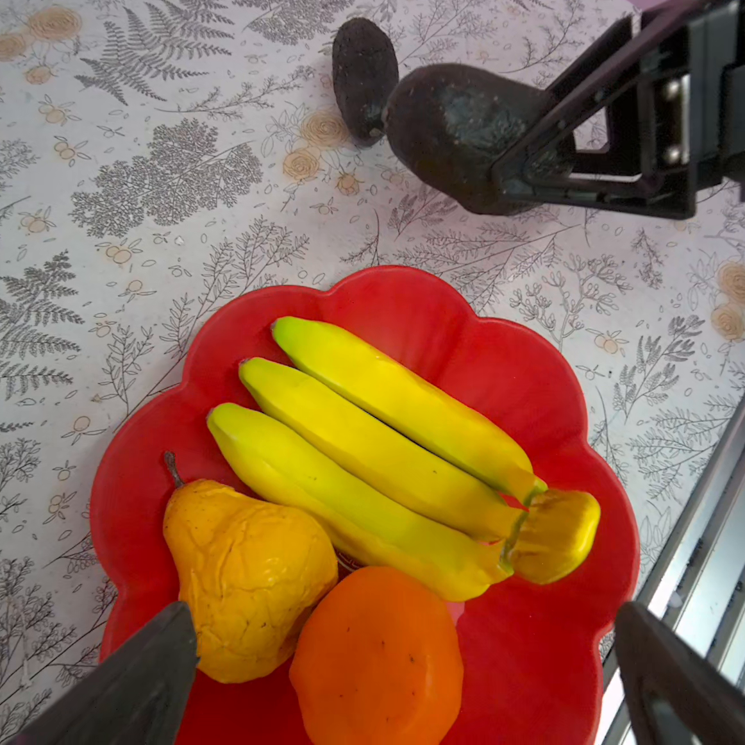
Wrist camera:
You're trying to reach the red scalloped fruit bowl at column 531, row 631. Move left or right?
Right.

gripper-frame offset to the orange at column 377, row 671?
Left by 1.4cm; down by 7.9cm; forward by 3.3cm.

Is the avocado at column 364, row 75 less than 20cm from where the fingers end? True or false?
False.

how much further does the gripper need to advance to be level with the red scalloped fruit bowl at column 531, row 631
About 7.2cm.

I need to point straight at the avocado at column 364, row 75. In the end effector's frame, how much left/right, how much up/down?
Left by 3.6cm; up by 12.3cm.

